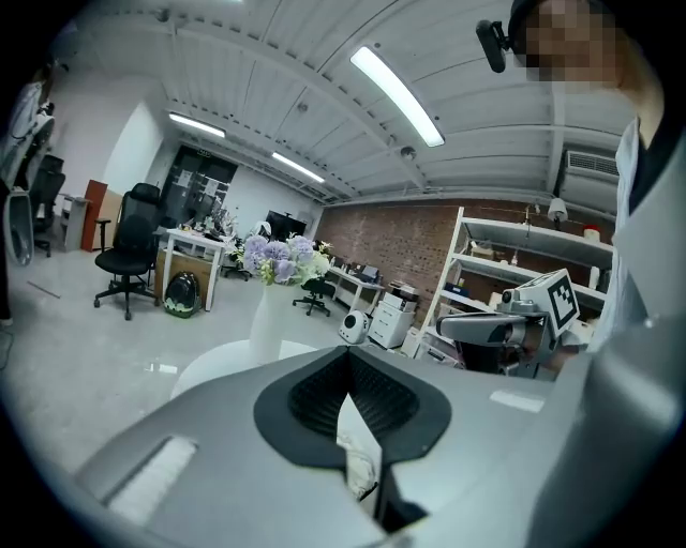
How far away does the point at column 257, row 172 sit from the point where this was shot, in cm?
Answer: 393.5 cm
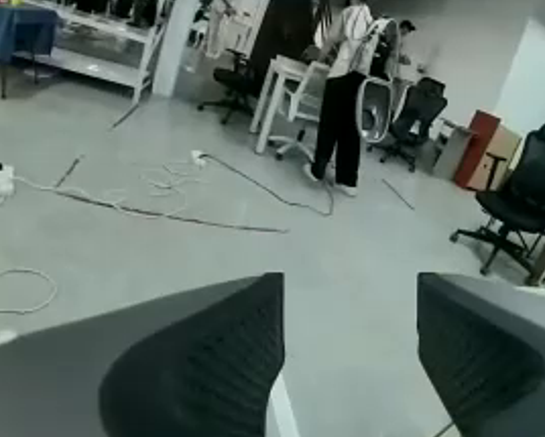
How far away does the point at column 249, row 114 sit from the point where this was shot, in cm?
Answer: 336.0 cm
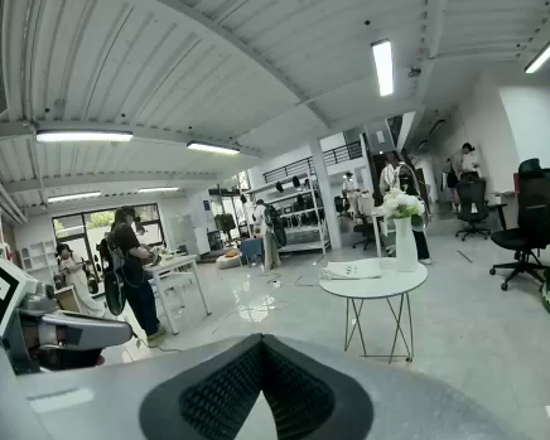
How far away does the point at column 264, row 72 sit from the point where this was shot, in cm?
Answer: 190.7 cm
